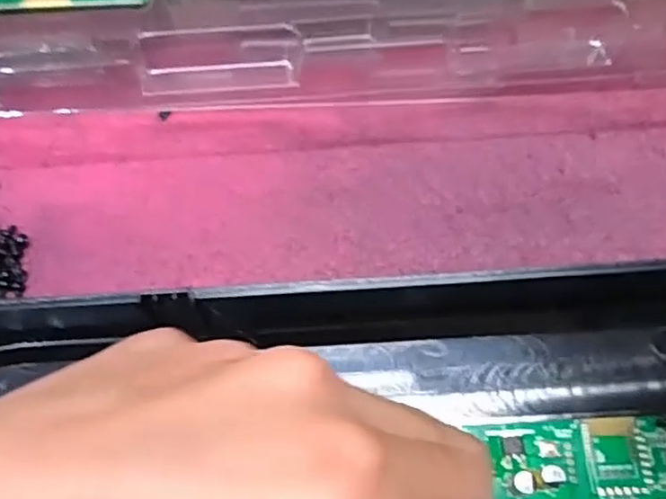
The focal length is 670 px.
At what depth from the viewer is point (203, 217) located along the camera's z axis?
249 millimetres

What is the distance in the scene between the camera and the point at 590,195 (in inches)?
10.34

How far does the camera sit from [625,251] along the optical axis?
253 millimetres

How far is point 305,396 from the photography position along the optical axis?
13.3 centimetres

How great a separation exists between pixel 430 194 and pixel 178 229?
9.4 centimetres

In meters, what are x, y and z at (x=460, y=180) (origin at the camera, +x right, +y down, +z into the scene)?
(0.046, -0.025, 0.260)

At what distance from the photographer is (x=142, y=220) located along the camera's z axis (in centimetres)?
24.7

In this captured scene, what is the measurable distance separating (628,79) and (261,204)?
0.481 feet

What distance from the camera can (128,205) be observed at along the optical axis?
0.815 ft

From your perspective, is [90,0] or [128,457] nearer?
[128,457]

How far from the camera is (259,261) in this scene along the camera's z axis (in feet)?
0.796

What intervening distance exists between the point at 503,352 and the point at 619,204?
2.93 inches

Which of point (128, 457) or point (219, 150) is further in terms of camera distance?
point (219, 150)

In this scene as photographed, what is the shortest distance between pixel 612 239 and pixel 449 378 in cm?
8.0

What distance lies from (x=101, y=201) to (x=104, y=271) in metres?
0.029

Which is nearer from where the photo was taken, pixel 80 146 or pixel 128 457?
pixel 128 457

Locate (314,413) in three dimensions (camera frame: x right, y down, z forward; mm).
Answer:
(-4, 32, 129)

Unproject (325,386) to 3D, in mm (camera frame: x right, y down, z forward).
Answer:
(-2, 28, 138)

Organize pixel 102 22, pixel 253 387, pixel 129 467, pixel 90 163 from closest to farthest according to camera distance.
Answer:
pixel 129 467
pixel 253 387
pixel 102 22
pixel 90 163

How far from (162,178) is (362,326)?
95mm

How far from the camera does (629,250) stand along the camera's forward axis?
0.830 feet

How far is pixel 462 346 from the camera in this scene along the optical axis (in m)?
0.232

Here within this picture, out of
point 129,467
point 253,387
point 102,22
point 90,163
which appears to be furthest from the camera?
point 90,163
